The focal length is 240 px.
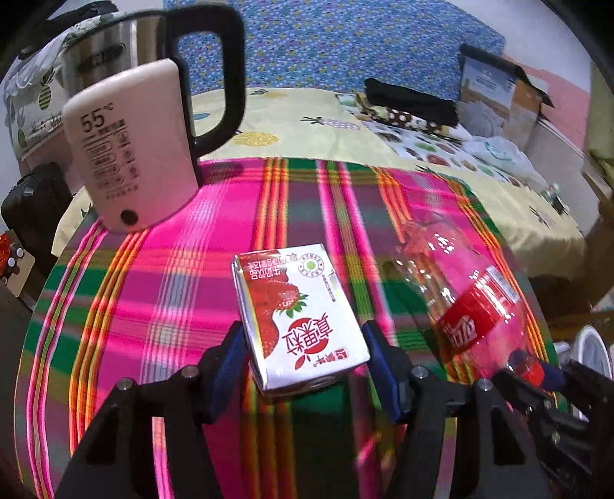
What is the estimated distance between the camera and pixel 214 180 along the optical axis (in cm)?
25.8

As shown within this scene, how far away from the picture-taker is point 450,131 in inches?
29.47

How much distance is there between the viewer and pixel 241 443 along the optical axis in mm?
102

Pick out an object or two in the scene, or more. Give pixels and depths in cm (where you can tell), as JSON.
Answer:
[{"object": "cardboard box", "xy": [499, 100]}, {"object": "bottle", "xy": [468, 299], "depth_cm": 11.5}]

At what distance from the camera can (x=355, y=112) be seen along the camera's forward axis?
82.1 centimetres

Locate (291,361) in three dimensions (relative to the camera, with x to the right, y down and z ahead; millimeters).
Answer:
(-5, 38, 87)

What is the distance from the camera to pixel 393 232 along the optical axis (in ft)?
0.722

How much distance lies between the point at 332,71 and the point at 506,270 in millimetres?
1182

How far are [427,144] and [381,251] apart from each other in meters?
0.725

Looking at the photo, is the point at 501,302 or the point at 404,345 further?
the point at 404,345

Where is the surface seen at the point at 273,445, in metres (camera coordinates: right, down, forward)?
(-0.017, 0.102, 0.104)

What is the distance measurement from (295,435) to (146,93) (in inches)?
10.37

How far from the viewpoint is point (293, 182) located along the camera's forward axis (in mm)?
260

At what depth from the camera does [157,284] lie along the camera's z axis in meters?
0.162

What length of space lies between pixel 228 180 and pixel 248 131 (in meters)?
0.408

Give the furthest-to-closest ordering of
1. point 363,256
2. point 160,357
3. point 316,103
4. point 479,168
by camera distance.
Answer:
point 316,103 → point 479,168 → point 363,256 → point 160,357

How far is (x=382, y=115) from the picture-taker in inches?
29.16

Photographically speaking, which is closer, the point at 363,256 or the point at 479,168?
the point at 363,256
